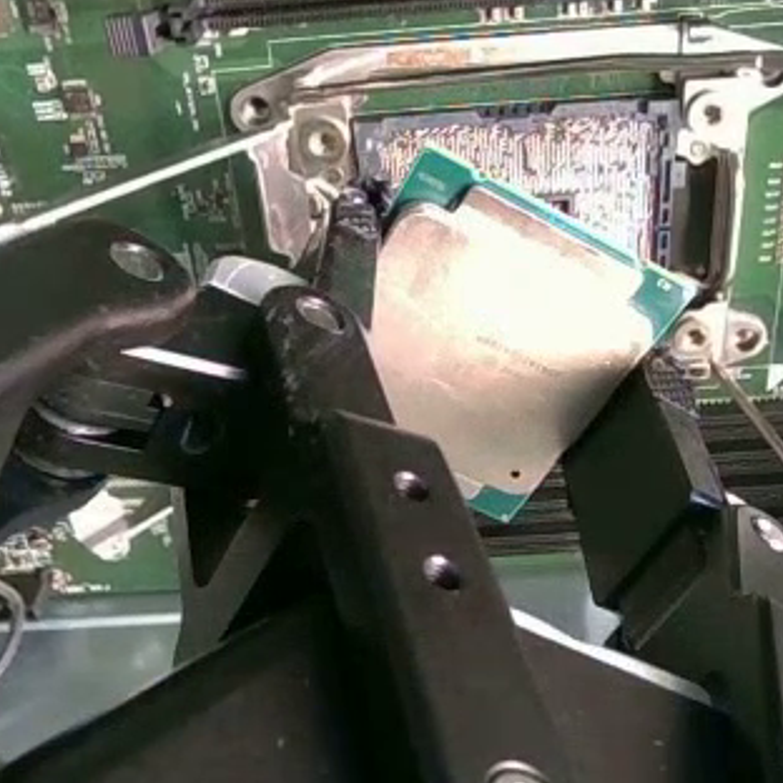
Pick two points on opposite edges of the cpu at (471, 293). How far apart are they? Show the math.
Actual span ≈ 4.1 cm
Opposite edges: (392, 224), (600, 405)
Span in pixels = sqrt((600 - 392)^2 + (405 - 224)^2) = 276 px
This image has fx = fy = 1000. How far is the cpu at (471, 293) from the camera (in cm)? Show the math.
Distance = focal length * actual span / span in pixels = 1000 * 4.1 / 276 = 14.9 cm
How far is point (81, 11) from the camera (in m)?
0.172
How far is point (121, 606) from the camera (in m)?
0.246
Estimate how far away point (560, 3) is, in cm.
17.0
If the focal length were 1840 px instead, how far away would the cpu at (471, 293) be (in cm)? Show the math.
Distance = focal length * actual span / span in pixels = 1840 * 4.1 / 276 = 27.3 cm
